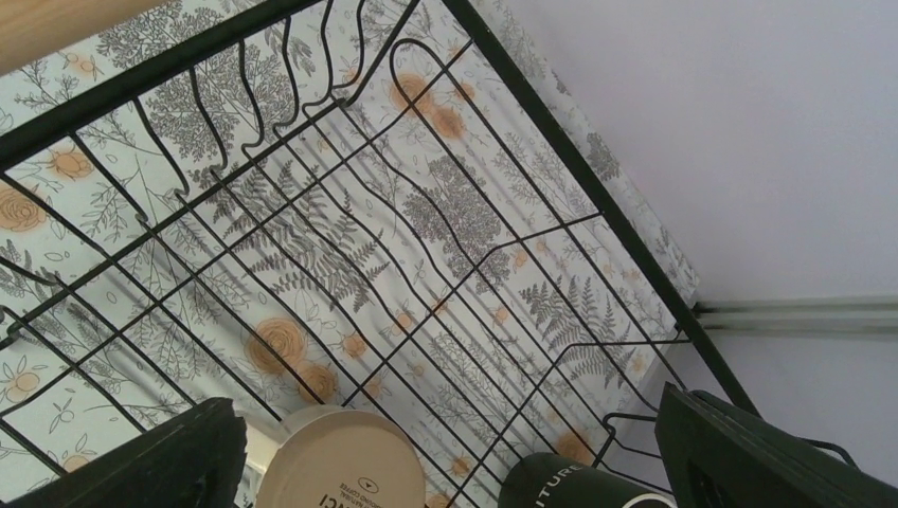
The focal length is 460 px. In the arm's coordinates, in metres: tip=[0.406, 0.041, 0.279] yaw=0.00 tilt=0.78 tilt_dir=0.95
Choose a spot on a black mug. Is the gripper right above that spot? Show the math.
Black mug: pixel (550, 482)
Going straight down, the gripper lands at: (280, 360)
Gap right in the picture ≈ 0.182 m
Gap up in the picture ≈ -0.089 m
Picture right, in the arm's axes = (cos(yaw), sin(yaw)) = (cos(0.00), sin(0.00)) = (1.000, 0.000)
Picture up, in the arm's axes = (-sin(yaw), cos(yaw)) = (0.000, 1.000)
Move = gap right × picture right + gap up × picture up = 0.182 × (1.000, 0.000) + (-0.089) × (0.000, 1.000) = (0.182, -0.089) m
Target = tip + move = (0.406, 0.041) + (0.182, -0.089) = (0.588, -0.048) m
Distance to move = √(0.182² + (-0.089)²) = 0.203 m
Lined up (within 0.02 m)? 0.203 ≥ 0.02, so no
